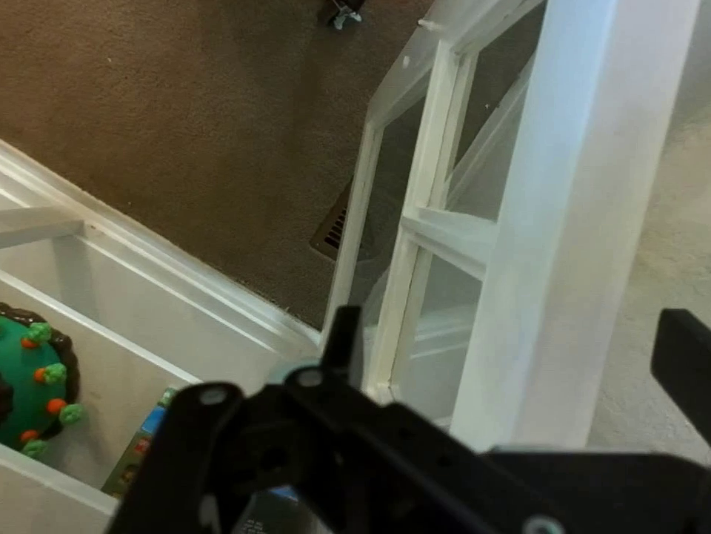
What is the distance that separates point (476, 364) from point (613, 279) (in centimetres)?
6.1

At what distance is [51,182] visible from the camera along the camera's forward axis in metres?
1.021

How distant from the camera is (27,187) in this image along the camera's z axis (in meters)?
0.975

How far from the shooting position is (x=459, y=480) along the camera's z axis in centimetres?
7.8

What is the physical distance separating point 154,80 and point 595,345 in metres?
1.065

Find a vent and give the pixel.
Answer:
(332, 228)

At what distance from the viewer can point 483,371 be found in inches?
7.32

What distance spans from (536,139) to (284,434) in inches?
4.86

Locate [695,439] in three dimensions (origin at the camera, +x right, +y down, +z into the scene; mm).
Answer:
(206, 105, 312)

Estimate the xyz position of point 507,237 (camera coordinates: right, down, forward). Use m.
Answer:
(0.053, -0.010, 0.186)

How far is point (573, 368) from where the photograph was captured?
0.506ft

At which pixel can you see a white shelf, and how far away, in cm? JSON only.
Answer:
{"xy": [105, 383], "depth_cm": 71.7}

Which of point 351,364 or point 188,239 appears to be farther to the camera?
point 188,239

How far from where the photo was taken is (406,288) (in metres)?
0.406

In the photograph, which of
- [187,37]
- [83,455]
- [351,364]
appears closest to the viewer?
[351,364]

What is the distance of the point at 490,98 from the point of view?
356 mm

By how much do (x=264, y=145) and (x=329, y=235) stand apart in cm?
21.6

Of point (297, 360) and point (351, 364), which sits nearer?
point (351, 364)

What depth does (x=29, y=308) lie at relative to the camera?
69.5cm
